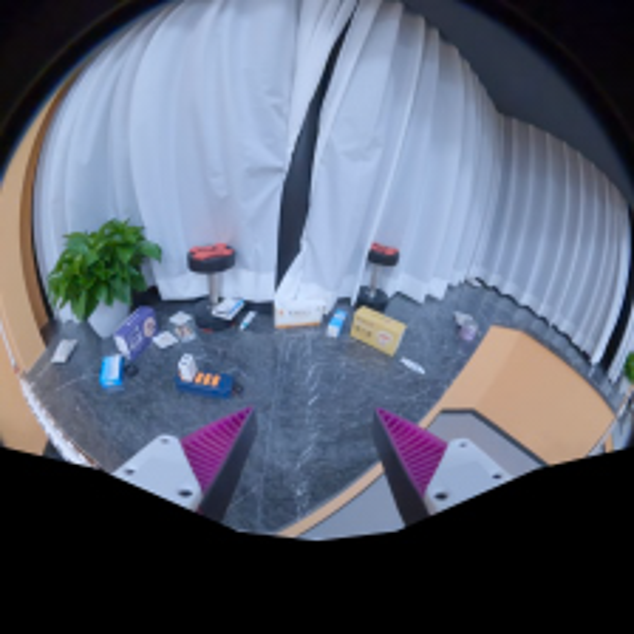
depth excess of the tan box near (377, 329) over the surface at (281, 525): 48 cm
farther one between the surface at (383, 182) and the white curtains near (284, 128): The surface at (383, 182)
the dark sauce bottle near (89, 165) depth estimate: No dark sauce bottle in this image
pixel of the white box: (298, 315)
